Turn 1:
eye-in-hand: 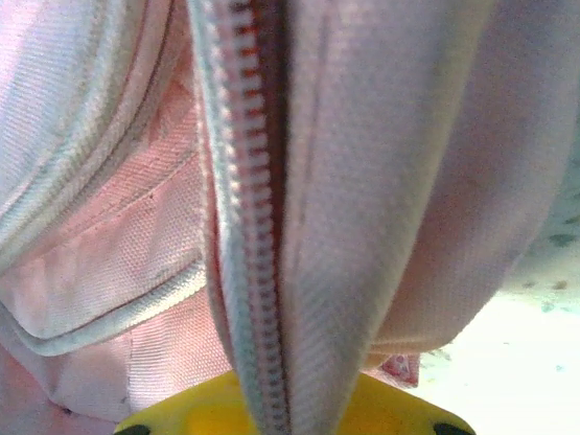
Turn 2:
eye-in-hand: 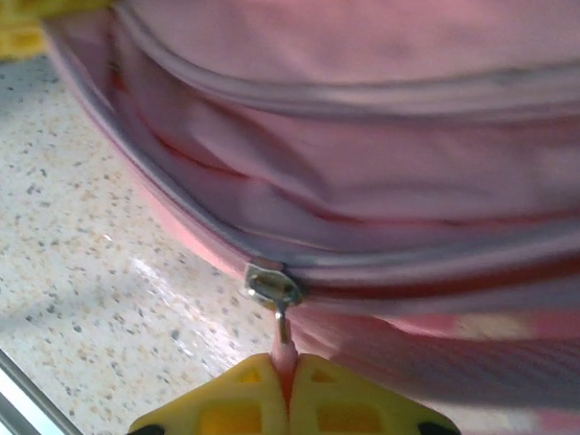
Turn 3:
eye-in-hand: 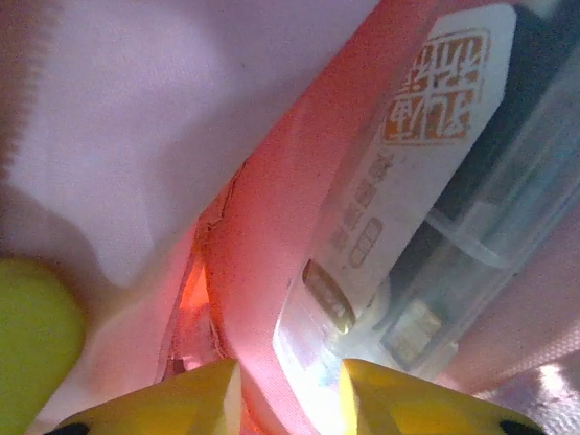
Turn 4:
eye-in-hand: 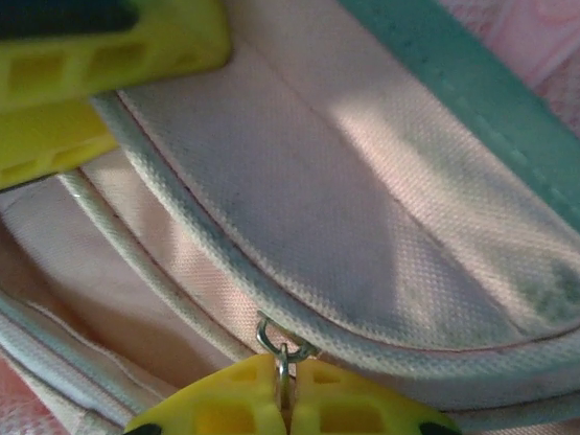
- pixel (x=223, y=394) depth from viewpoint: 7 cm
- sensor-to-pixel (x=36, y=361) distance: 11 cm
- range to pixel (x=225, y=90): 8 cm
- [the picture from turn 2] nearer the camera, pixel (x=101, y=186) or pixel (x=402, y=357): pixel (x=402, y=357)
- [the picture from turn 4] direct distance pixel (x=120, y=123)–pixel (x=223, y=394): 5 cm
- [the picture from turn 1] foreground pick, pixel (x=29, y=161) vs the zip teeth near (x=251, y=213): the zip teeth near (x=251, y=213)
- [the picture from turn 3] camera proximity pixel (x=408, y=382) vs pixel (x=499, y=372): pixel (x=408, y=382)
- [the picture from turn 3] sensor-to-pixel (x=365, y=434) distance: 7 cm
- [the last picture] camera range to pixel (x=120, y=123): 7 cm
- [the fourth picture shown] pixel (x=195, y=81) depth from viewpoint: 8 cm
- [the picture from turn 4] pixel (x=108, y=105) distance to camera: 7 cm
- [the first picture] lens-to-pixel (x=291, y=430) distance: 6 cm
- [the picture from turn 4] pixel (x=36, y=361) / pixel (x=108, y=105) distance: 8 cm
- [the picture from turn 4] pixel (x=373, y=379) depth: 8 cm
